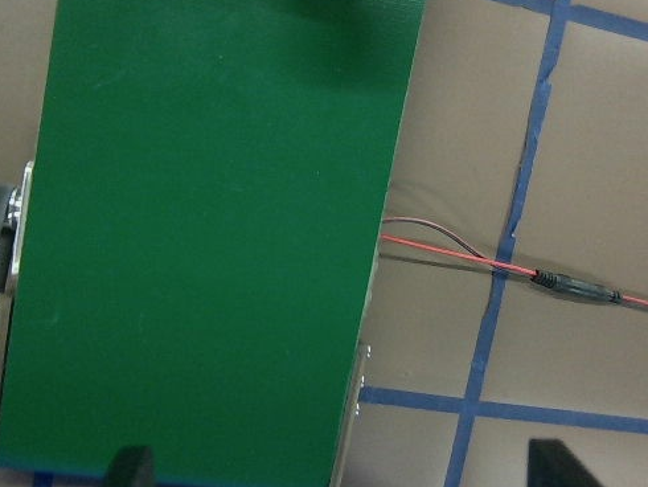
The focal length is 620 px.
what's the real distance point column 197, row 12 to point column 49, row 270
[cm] about 12.2 centimeters
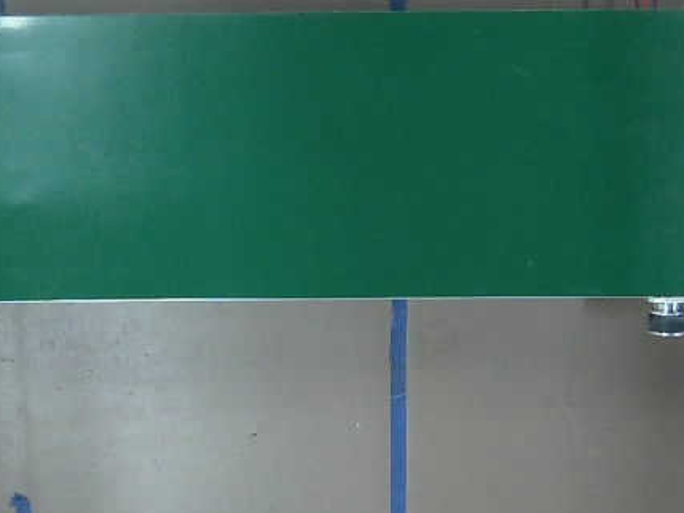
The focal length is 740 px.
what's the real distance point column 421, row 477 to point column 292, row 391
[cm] about 10.2 centimeters
